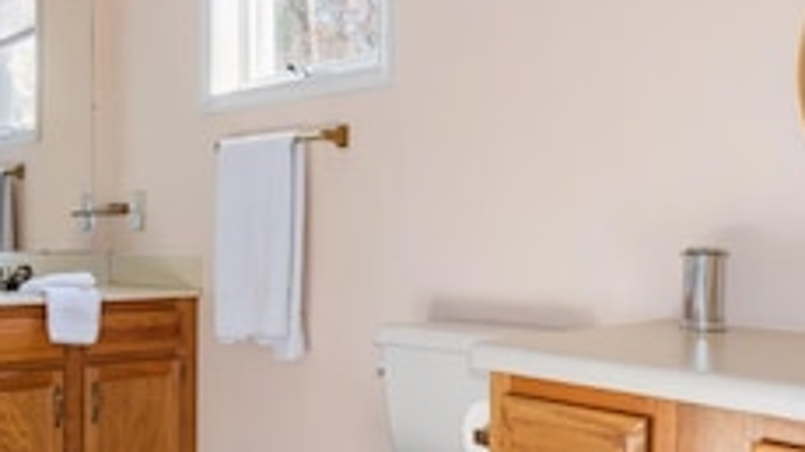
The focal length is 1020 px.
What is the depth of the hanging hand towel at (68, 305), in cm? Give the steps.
Opposite edges: (26, 288), (99, 288)
Actual size ≈ 21.5 cm
Size in the image = 99 − 26 = 73 px
Depth = focal length × actual size ÷ size in the image = 1020 × 21.5 ÷ 73 = 300.4 cm
